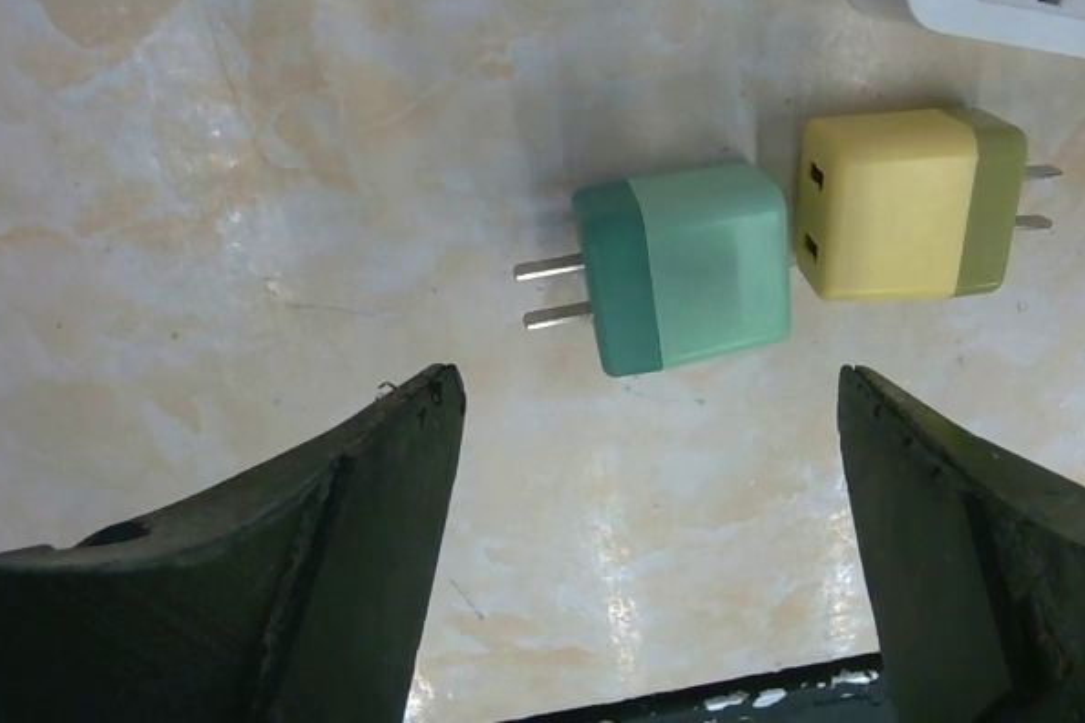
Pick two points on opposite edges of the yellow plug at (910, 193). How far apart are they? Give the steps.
Actual span ≈ 4.3 cm
Edge pixels: (910, 110), (910, 298)
Span in the image = 298 - 110 = 188 px
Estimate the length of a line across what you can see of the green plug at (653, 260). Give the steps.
Actual span ≈ 4.3 cm
Edge pixels: (639, 177), (672, 365)
Span in the image = √((672 - 639)² + (365 - 177)²) = 191 px
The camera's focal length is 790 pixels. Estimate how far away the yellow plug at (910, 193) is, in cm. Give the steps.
Depth = focal length × actual span / span in the image = 790 × 4.3 / 188 = 18.1 cm
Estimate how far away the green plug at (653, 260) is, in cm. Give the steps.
Depth = focal length × actual span / span in the image = 790 × 4.3 / 191 = 17.8 cm
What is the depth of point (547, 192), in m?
0.19
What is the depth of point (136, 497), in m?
0.21
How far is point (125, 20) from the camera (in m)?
0.16
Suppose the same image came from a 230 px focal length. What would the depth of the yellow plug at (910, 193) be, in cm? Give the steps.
Depth = focal length × actual span / span in the image = 230 × 4.3 / 188 = 5.3 cm
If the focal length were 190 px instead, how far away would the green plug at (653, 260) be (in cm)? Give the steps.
Depth = focal length × actual span / span in the image = 190 × 4.3 / 191 = 4.3 cm
